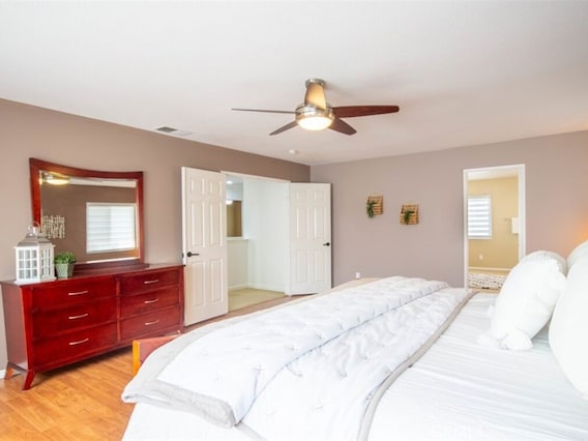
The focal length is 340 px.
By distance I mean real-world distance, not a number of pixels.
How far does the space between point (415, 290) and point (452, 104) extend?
1.90 m

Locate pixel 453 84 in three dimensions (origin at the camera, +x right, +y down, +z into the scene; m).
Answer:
(1.32, -1.12, 2.76)

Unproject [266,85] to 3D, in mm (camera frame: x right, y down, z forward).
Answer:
(-220, -1103, 2793)

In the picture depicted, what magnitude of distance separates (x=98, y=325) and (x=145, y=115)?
2103mm

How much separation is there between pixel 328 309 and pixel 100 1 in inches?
80.2

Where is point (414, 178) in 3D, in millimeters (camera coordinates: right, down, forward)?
(1974, -684, 5487)

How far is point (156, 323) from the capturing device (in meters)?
3.70

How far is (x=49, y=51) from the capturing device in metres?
2.28

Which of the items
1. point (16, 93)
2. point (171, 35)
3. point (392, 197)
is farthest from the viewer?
point (392, 197)

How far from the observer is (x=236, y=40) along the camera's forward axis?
214 centimetres

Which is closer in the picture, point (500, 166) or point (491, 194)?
point (500, 166)

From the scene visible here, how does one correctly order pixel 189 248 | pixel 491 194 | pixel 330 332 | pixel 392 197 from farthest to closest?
1. pixel 491 194
2. pixel 392 197
3. pixel 189 248
4. pixel 330 332

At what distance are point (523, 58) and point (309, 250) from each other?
14.2 feet

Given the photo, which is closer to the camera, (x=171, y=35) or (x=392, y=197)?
(x=171, y=35)

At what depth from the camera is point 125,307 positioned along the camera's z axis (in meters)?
3.44

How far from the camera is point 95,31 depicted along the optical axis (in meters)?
2.05

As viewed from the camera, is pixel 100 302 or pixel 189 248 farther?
pixel 189 248

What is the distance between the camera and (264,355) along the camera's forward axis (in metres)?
1.36

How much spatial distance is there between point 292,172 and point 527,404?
5.41 metres

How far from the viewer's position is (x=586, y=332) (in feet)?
3.49

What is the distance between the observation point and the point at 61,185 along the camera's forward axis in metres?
3.45

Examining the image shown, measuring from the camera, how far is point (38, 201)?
3261 mm

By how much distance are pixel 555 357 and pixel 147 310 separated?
3486mm
